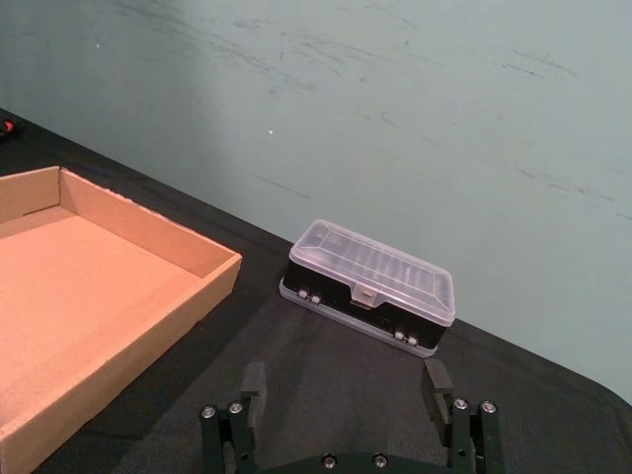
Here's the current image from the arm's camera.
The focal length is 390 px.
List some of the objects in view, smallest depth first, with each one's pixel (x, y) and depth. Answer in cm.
brown cardboard box: [96, 284]; 30.0 cm
clear plastic storage box: [387, 293]; 33.5 cm

